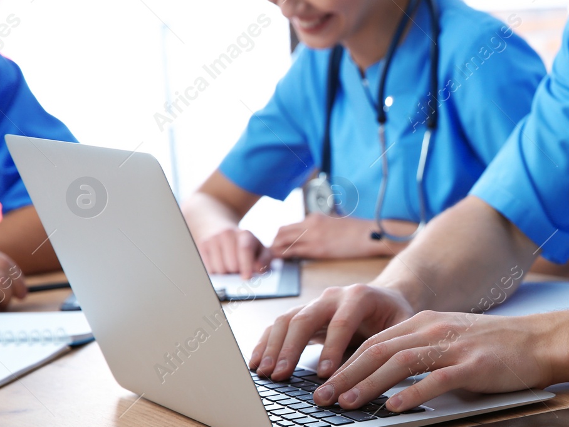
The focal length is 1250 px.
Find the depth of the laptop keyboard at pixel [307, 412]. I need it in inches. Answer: Its depth is about 33.4 in.
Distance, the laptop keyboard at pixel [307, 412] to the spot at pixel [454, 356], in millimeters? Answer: I get 113 mm.
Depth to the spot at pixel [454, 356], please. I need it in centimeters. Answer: The camera is 88.8 cm from the spot at pixel [454, 356].
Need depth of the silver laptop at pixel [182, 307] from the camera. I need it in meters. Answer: About 0.790 m from the camera.
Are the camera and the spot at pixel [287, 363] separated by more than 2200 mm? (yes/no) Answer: no
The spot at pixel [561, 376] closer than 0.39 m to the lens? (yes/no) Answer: no
